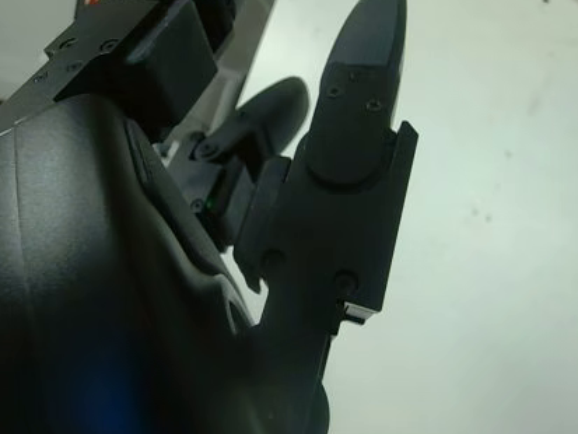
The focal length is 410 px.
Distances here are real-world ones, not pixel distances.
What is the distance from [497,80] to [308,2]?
23.0 centimetres

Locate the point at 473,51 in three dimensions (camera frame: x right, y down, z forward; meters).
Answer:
(0.111, -0.101, 0.258)

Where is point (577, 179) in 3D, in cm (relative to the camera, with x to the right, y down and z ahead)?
(13.9, -1.8, 21.1)

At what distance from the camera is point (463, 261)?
0.845 feet

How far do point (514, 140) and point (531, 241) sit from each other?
0.182 feet

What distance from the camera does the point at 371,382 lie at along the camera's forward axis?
12.29 inches

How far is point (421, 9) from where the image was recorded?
29.0 cm

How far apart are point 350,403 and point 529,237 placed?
0.610 ft

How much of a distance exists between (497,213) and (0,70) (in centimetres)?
379.4

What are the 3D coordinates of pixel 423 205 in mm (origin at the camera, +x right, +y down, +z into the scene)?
(89, -8, 283)

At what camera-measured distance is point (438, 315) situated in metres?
0.269

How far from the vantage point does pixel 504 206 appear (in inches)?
9.41

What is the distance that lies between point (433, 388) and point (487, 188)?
0.128 m

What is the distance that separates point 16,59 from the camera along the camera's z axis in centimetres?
299.1

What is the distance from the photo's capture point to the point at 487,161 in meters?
0.247

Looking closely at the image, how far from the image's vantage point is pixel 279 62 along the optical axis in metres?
0.444

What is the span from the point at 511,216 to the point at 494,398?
0.100 metres

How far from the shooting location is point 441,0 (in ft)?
0.913
